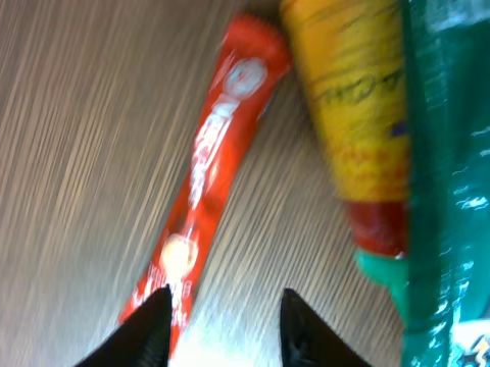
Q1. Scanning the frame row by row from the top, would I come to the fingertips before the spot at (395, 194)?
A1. No

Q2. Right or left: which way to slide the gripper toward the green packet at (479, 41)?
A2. Right

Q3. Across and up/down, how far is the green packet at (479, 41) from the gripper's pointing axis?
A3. Right 0.067 m, up 0.069 m

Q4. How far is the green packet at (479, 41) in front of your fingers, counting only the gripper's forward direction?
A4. About 0.024 m

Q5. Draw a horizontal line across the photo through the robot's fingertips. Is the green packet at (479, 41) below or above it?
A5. Above

